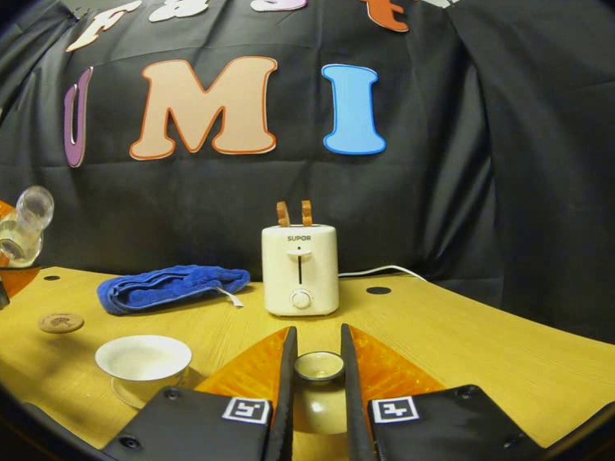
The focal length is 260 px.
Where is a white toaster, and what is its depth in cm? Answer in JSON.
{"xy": [298, 248], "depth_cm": 43.6}
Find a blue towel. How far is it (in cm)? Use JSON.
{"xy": [131, 294], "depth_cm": 37.6}
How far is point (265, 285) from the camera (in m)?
0.458
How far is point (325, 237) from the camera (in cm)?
44.4
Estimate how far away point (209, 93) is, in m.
0.586
